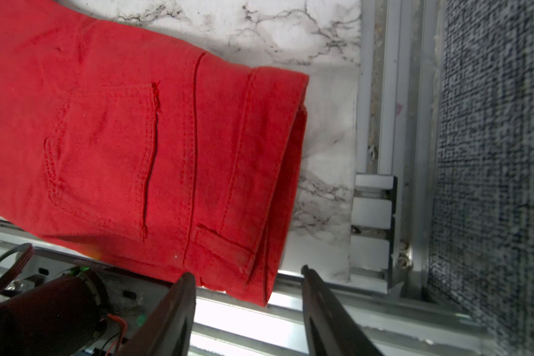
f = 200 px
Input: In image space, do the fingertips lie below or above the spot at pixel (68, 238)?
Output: Below
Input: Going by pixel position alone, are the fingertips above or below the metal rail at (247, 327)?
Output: Above
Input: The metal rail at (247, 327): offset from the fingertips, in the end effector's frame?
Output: Left 0.1 cm, down 9.8 cm, forward 3.4 cm
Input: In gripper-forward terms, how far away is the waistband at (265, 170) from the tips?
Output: 6.0 cm
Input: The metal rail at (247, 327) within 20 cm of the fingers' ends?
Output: Yes
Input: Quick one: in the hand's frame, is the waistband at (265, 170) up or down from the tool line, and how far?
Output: Up 2.7 cm
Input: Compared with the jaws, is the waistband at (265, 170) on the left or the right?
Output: Right
